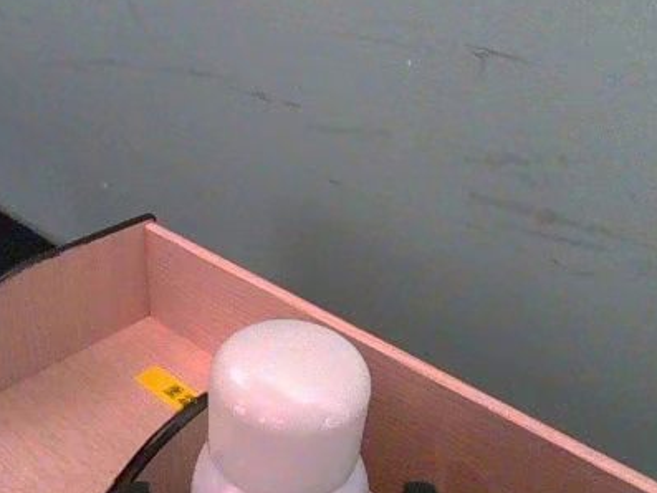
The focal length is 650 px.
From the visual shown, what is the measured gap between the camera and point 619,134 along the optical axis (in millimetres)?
260

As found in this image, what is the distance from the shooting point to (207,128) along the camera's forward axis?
39.1 cm

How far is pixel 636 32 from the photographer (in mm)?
246

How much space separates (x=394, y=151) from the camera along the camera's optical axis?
1.051ft

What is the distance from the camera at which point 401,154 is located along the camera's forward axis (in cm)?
31.8

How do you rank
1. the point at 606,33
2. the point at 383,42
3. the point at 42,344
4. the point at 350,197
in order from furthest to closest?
the point at 350,197 → the point at 383,42 → the point at 42,344 → the point at 606,33

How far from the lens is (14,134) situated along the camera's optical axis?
53.6 centimetres

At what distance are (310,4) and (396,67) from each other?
5.4 centimetres

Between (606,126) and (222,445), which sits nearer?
(222,445)

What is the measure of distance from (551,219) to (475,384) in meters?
0.099

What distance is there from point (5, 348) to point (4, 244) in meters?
0.317

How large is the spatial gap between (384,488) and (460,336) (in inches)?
3.92

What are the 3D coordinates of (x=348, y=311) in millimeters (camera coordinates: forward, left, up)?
(376, -11, -38)

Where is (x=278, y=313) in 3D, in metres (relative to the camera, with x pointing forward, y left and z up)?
(0.264, 0.020, -0.027)

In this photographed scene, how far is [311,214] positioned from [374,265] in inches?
1.81

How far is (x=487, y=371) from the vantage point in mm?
332

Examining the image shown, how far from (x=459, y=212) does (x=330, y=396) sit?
0.194m

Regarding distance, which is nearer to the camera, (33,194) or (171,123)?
(171,123)

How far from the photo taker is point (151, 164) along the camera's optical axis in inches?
17.20

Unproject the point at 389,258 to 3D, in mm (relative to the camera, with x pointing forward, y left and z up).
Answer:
(344, -31, -7)

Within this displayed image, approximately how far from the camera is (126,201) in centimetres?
46.9

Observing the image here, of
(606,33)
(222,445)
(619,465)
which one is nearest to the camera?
(222,445)

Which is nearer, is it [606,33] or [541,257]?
[606,33]
